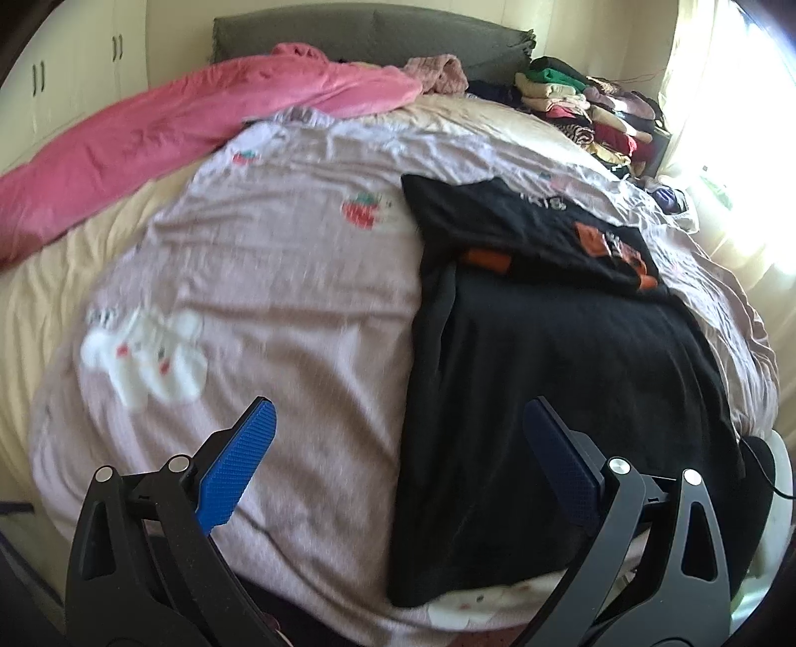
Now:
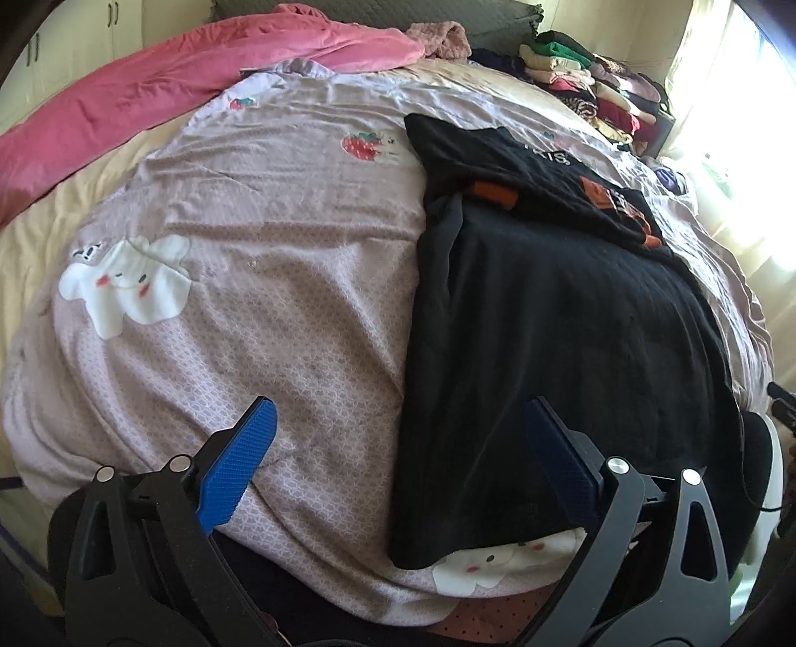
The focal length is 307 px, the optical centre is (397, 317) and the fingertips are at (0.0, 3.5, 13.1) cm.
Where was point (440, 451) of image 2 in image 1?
[431, 514]
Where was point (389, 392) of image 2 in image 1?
[387, 468]
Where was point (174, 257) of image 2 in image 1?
[189, 336]
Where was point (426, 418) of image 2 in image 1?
[419, 487]
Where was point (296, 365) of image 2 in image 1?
[306, 444]
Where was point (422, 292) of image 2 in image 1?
[416, 374]
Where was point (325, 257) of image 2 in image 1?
[328, 341]
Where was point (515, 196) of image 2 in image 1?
[508, 260]
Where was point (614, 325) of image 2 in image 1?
[602, 385]
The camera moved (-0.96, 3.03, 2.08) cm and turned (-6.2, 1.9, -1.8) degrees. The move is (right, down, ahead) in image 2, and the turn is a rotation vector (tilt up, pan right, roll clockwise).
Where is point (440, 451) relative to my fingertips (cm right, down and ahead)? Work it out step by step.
In image 1: (431, 514)
Lens distortion: large, but it mostly cancels out here
Without the rotation = (431, 514) rotated by (6.2, -1.9, 1.8) degrees = (414, 470)
Parallax in x = 414 - 440 = -26 px
Pixels from centre = 414 - 397 = 17 px
Depth = (focal length · move right - pixels from centre · move ahead) / parallax = (307 · (-0.96) - 17 · 2.08) / (-26) = (-294.72 - 35.36) / (-26) = -330.08 / (-26) = 12.7 cm
Right of the camera ≈ 1.9 cm
Down from the camera ≈ 6.0 cm
Offset = (right, down, depth) - fingertips = (1.9, 6.0, 12.7) - (0.0, 3.5, 13.1) = (1.9, 2.5, -0.4) cm
Is that point where the fingertips would close? no
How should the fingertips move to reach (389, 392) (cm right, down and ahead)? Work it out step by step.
In image 1: (387, 468)
Lens distortion: too large to triangulate
Estimated depth ≈ 14.7 cm
Right of the camera = (x - centre x) · depth / focal length = (389 - 397) · 14.7 / 307 = -0.4 cm
Down from the camera = (y - centre y) · depth / focal length = (392 - 317) · 14.7 / 307 = 3.6 cm
Offset = (right, down, depth) - fingertips = (-0.4, 3.6, 14.7) - (0.0, 3.5, 13.1) = (-0.4, 0.1, 1.6) cm
Is that point where the fingertips would close? no
